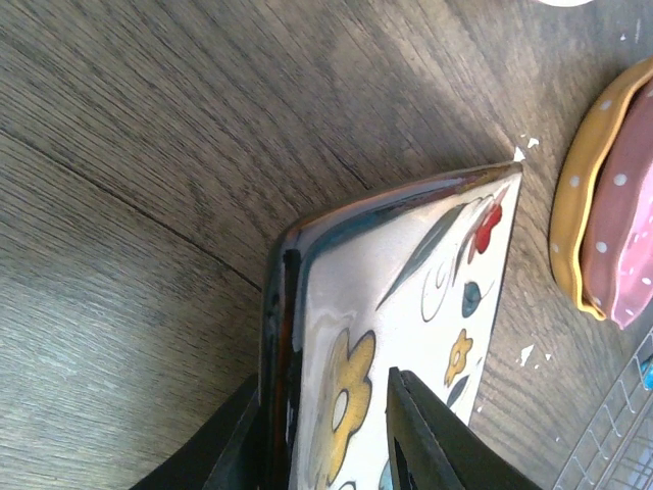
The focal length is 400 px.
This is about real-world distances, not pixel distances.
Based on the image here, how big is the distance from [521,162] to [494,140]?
1.32 inches

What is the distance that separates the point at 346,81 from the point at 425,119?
0.154 feet

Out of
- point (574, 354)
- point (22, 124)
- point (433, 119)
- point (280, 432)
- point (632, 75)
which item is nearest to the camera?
point (280, 432)

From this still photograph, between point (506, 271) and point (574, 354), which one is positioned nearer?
point (506, 271)

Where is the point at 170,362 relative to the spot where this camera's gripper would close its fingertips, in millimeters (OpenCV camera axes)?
(-57, 6, 46)

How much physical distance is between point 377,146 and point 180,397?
124mm

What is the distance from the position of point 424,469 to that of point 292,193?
10.5 cm

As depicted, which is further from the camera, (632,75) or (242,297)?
(632,75)

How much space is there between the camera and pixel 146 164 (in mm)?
119

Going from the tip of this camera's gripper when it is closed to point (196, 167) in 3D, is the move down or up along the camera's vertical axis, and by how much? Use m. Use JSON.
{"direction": "up", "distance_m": 0.060}

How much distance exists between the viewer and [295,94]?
0.14 m

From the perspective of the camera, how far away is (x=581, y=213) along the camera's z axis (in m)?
0.24

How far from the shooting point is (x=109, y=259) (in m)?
0.12

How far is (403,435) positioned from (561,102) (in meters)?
0.23

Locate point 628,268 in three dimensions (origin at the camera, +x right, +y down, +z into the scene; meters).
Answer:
(0.238, 0.016, 0.317)

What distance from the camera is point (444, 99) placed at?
0.18m

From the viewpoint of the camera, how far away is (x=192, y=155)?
12.5 cm

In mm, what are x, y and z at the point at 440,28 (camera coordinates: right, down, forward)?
(46, -93, 168)

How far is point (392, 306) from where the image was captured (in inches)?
4.95

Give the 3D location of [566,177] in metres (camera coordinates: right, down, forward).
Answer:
(0.149, -0.045, 0.251)

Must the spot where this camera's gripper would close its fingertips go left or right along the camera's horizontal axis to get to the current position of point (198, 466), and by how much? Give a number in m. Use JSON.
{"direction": "left", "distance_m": 0.019}

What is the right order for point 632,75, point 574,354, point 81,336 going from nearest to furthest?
point 81,336, point 632,75, point 574,354

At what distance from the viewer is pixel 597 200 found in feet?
0.78

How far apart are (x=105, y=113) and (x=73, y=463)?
0.11 m

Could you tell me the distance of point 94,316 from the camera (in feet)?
0.40

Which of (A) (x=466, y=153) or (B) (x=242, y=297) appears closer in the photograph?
(B) (x=242, y=297)

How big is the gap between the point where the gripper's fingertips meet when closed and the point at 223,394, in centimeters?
7.9
